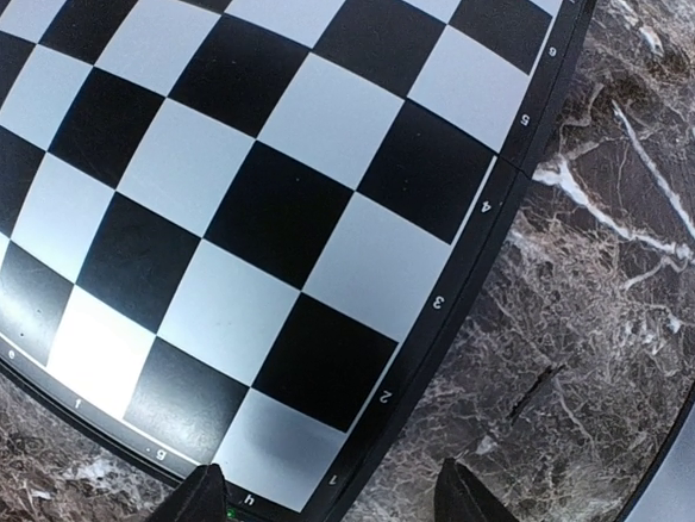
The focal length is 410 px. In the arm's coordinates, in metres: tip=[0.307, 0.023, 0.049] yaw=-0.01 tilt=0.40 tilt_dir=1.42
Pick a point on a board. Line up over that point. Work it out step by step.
Board: at (238, 206)
Spot straight below the gripper: (326, 448)
Error right in the picture ≈ -0.024 m
Error up in the picture ≈ 0.071 m
Picture right, in the arm's axes = (cos(yaw), sin(yaw)) = (cos(-0.01), sin(-0.01)) = (1.000, -0.010)
Picture up, in the arm's axes = (-sin(yaw), cos(yaw)) = (0.010, 1.000)
Move = error right × picture right + error up × picture up = -0.024 × (1.000, -0.010) + 0.071 × (0.010, 1.000) = (-0.023, 0.071) m
Target = tip + move = (0.307, 0.023) + (-0.023, 0.071) = (0.284, 0.094) m
Distance to move = √((-0.023)² + 0.071²) = 0.075 m
Lined up before the move (within 0.02 m)? 0.075 ≥ 0.02, so no
